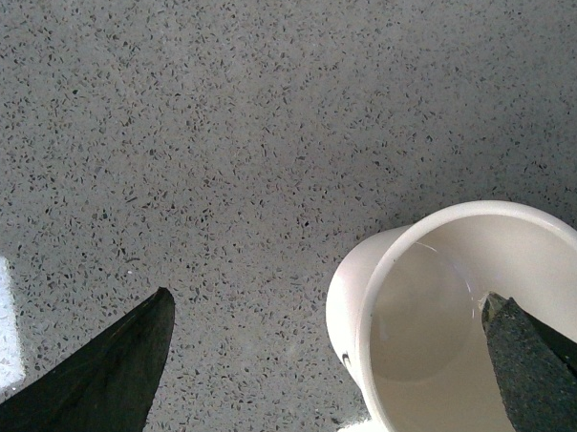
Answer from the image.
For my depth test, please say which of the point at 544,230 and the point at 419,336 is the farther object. the point at 419,336
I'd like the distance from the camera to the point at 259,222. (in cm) 20.3 centimetres
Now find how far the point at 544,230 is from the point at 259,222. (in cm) 12.7 centimetres
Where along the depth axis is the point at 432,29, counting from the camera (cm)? 22.6 centimetres
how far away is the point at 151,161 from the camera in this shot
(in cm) 20.3 centimetres
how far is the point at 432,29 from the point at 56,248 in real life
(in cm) 24.3 centimetres
